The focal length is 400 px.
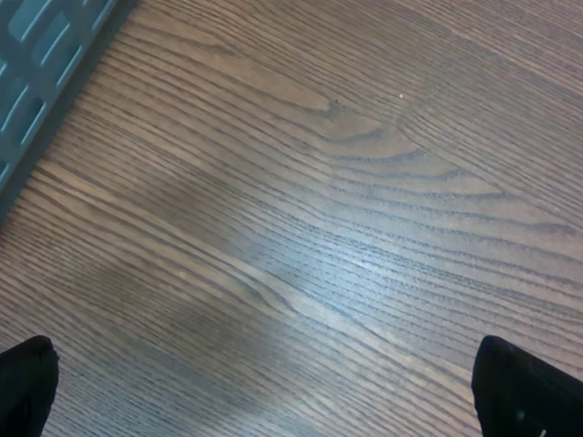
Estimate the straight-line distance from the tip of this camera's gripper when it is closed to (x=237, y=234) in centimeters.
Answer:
15.8

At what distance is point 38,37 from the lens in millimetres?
162

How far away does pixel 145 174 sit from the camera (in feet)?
0.803

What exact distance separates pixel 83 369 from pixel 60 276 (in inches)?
2.28

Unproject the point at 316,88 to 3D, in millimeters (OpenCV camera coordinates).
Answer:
(16, -88, 269)

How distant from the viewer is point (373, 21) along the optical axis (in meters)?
0.282

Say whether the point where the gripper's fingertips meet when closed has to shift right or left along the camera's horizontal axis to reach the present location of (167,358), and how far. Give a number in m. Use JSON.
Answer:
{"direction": "left", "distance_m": 0.066}

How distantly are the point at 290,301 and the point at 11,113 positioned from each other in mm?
180

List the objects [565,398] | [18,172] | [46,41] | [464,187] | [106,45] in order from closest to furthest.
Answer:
[565,398], [46,41], [18,172], [106,45], [464,187]

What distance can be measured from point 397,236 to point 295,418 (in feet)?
0.429

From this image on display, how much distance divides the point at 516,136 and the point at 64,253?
310 millimetres

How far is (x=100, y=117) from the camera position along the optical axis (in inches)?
9.63

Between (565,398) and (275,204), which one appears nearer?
(565,398)

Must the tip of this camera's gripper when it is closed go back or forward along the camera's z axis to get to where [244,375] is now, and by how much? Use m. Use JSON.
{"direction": "forward", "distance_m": 0.144}

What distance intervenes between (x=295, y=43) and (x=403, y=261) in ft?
0.538

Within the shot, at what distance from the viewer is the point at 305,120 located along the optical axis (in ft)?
0.869

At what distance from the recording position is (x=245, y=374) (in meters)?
0.238

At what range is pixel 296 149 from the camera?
26.2 centimetres

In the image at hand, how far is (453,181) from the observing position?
0.902ft

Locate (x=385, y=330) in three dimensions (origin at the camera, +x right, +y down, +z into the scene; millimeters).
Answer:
(59, 71, 254)

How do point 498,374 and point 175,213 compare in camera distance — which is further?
point 175,213

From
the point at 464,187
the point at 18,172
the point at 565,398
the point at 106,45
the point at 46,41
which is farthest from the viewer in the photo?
the point at 464,187

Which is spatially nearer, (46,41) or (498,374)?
(498,374)

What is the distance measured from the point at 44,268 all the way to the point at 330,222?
181 mm

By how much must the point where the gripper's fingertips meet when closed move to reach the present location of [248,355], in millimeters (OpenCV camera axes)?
(-18, 50, 145)

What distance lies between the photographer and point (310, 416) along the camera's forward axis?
24.1cm

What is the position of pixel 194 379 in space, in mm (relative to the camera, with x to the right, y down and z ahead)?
(-59, 97, 234)
